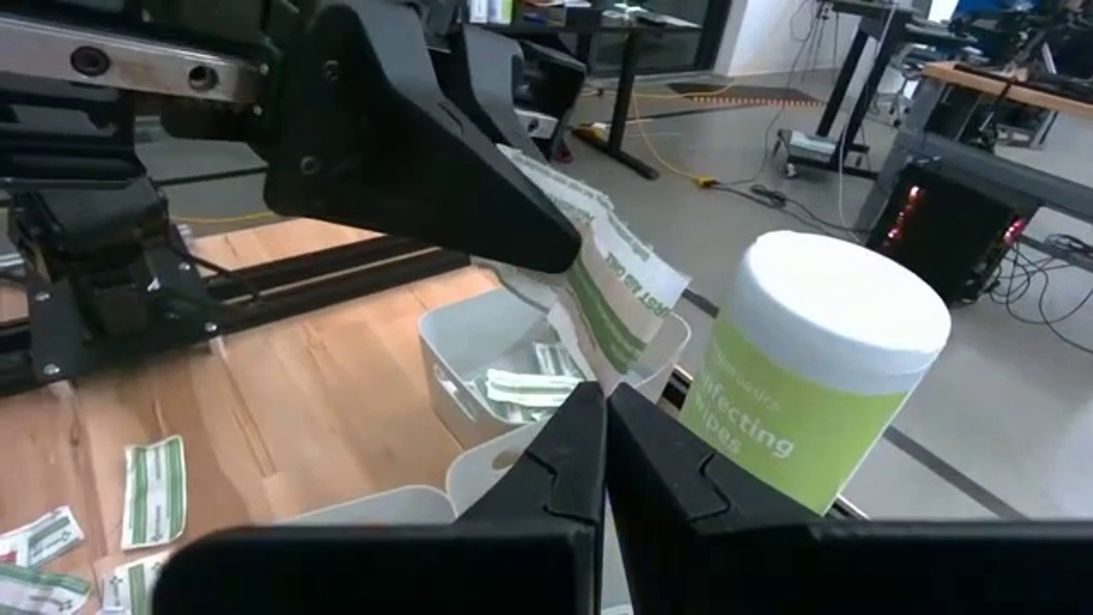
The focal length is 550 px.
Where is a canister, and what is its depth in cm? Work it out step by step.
Pixel: (820, 376)
Opposite edges: (726, 303), (895, 416)
Size in pixels = sqrt((895 - 726)**2 + (416 - 303)**2) = 203 px
Actual size ~ 10.0 cm
Distance from the camera = focal length * actual size / size in pixels = 550 * 10.0 / 203 = 27.1 cm
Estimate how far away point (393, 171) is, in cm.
13.8
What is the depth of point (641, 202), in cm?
287.0
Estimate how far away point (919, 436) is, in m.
1.732
